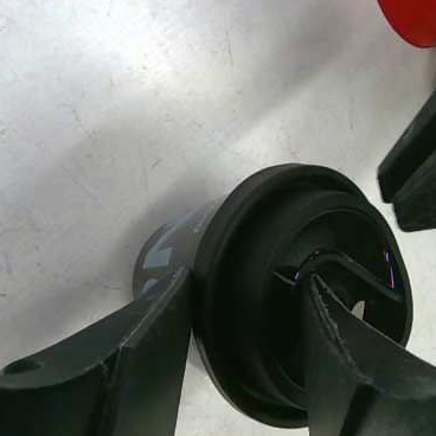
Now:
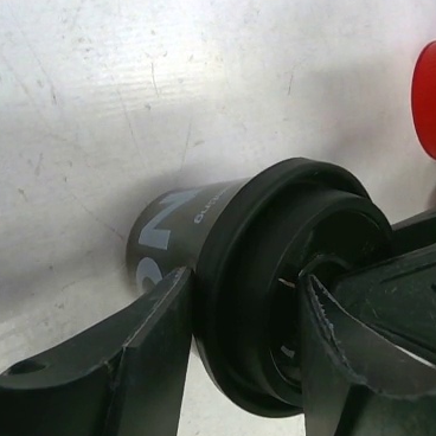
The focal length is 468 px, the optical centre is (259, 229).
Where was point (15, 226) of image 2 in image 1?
[13, 327]
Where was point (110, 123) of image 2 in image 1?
[58, 191]
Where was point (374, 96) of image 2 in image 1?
[331, 16]
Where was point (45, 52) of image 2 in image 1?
out of view
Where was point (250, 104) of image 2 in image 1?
[194, 97]
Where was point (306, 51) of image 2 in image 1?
[233, 9]
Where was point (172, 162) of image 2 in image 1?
[137, 196]
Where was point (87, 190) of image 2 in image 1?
[64, 263]
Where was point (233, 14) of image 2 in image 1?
[137, 13]
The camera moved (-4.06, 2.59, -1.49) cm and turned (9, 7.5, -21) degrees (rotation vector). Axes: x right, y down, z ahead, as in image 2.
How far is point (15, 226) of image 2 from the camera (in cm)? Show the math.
In image 1: (13, 327)
Lens distortion: small
Corrected for the turn = (13, 327) rotated by (-9, -7.5, 21) degrees = (-116, 297)
Disparity in x = -116 - 15 = -131 px
Pixels from centre = -116 - 259 = -375 px
Depth = (focal length · move right - pixels from centre · move ahead) / disparity = (468 · (-4.06) - (-375) · (-1.49)) / (-131) = (-1900.08 - 558.75) / (-131) = -2458.83 / (-131) = 18.8 cm
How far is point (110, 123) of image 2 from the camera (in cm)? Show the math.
In image 1: (58, 191)
Lens distortion: small
Corrected for the turn = (58, 191) rotated by (-9, -7.5, 21) degrees = (1, 178)
Disparity in x = 1 - 110 = -109 px
Pixels from centre = 1 - 259 = -258 px
Depth = (focal length · move right - pixels from centre · move ahead) / disparity = (468 · (-4.06) - (-258) · (-1.49)) / (-109) = (-1900.08 - 384.42) / (-109) = -2284.5 / (-109) = 21.0 cm
